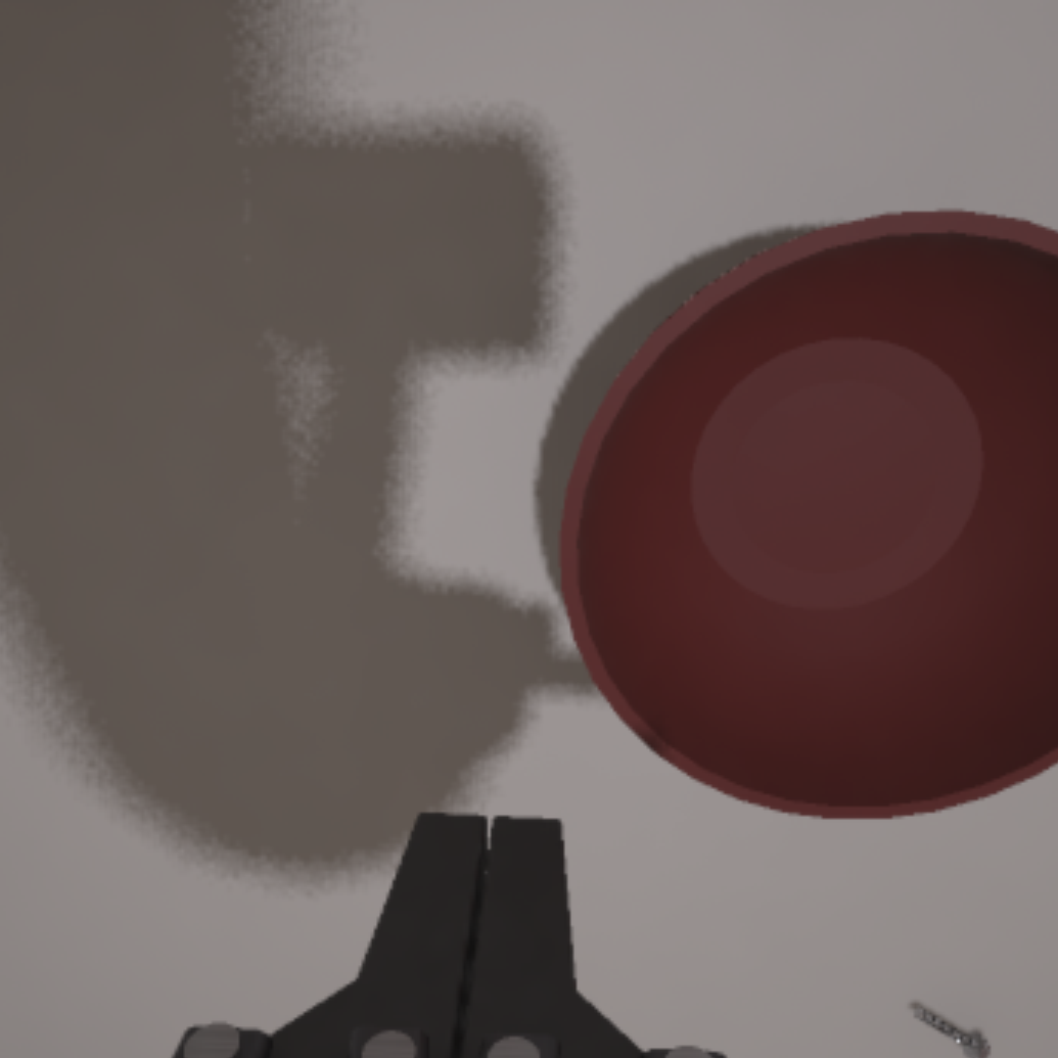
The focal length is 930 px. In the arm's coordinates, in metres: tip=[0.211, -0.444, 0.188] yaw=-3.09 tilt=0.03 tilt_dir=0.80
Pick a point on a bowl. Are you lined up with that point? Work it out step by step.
Bowl: pixel (897, 513)
Going straight down, the gripper lands at: (538, 546)
Gap right in the image ≈ 0.074 m
Gap up in the image ≈ 0.014 m
Image right, in the arm's axes = (cos(yaw), sin(yaw)) = (cos(-3.09), sin(-3.09)) = (-0.999, -0.052)
Image up, in the arm's axes = (-sin(yaw), cos(yaw)) = (0.052, -0.999)
Move = gap right · image right + gap up · image up = 0.074 · (-0.999, -0.052) + 0.014 · (0.052, -0.999) = (-0.073, -0.018) m
Goal = tip + move = (0.211, -0.444) + (-0.073, -0.018) = (0.138, -0.462) m
Distance to move = √((-0.073)² + (-0.018)²) = 0.075 m
Lined up (within 0.02 m)? 0.075 ≥ 0.02, so no
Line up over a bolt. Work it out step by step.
Bolt: pixel (970, 1041)
Going straight down, the gripper lands at: (538, 546)
Gap right in the image ≈ 0.121 m
Gap up in the image ≈ -0.138 m
Image right, in the arm's axes = (cos(yaw), sin(yaw)) = (cos(-3.09), sin(-3.09)) = (-0.999, -0.052)
Image up, in the arm's axes = (-sin(yaw), cos(yaw)) = (0.052, -0.999)
Move = gap right · image right + gap up · image up = 0.121 · (-0.999, -0.052) + (-0.138) · (0.052, -0.999) = (-0.128, 0.132) m
Goal = tip + move = (0.211, -0.444) + (-0.128, 0.132) = (0.083, -0.312) m
Distance to move = √((-0.128)² + 0.132²) = 0.184 m
Lined up before moving (within 0.02 m)? 0.184 ≥ 0.02, so no
